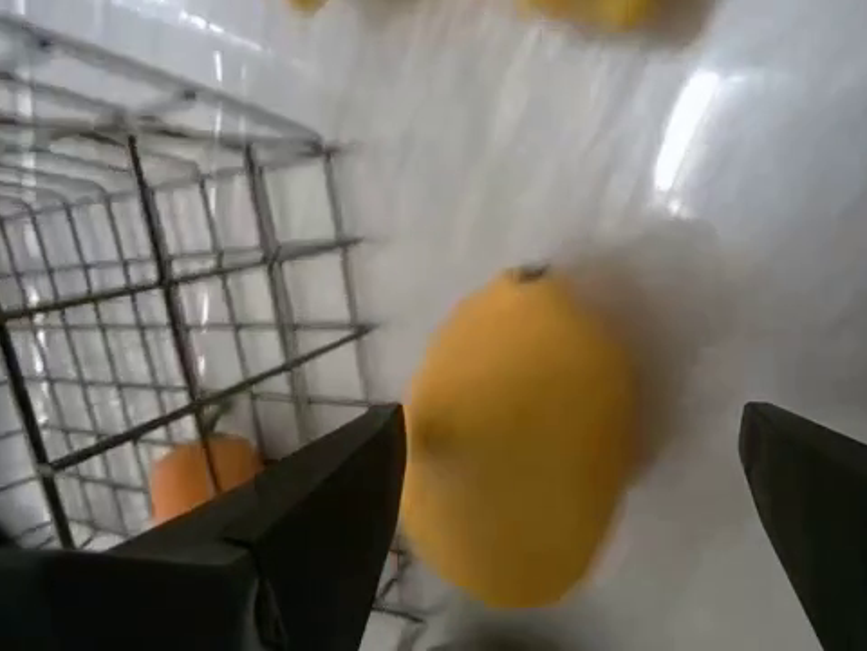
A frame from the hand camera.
Q1. If a laser pointer held at the carrot located at [197, 480] put its dot on the lemon located at [522, 434], in which direction across the image was it shining, right or left?
A. right B. left
A1. A. right

Q2. After a horizontal flip of the picture, which one should I tell a viewer is the rightmost, the lemon located at [522, 434] or the carrot located at [197, 480]?
A. the lemon B. the carrot
A2. B. the carrot

Q3. If a lamp at the camera lit two equally pale objects, which would get less light, the lemon located at [522, 434] or the carrot located at [197, 480]?
A. the carrot B. the lemon
A3. A. the carrot

